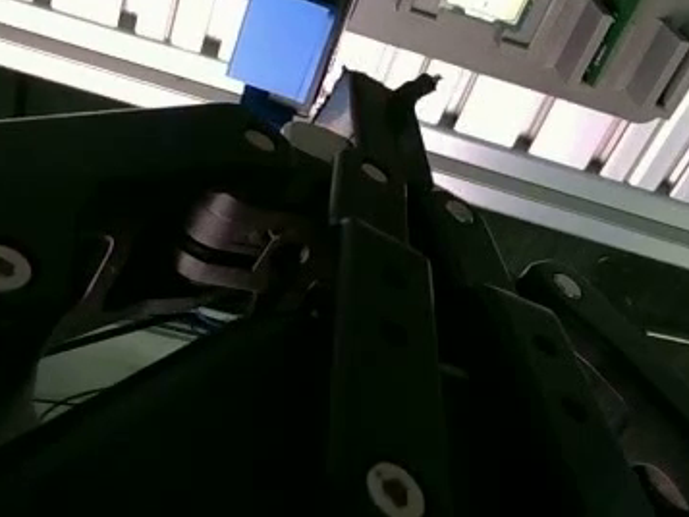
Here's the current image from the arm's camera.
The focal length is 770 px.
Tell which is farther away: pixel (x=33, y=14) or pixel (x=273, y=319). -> Pixel (x=33, y=14)
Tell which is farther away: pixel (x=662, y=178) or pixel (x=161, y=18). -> Pixel (x=662, y=178)
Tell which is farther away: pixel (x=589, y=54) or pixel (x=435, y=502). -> Pixel (x=589, y=54)
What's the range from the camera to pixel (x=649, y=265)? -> 1447 millimeters
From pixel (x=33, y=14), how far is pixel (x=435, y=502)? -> 333 millimeters
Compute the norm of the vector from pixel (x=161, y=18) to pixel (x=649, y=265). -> 1292 millimeters
